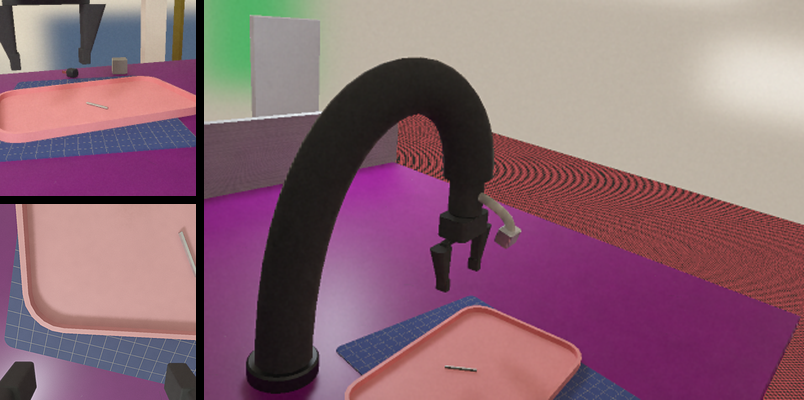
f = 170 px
What is the direct line distance between point (97, 287) and the tray at (129, 269), in mm? -> Straight line: 36 mm.
What depth would a depth sensor at the camera report for the tray at (129, 269), in mm? -> Maybe 166 mm.
How far is point (124, 296) from me, looking through this camera, in mm? -> 174 mm from the camera.
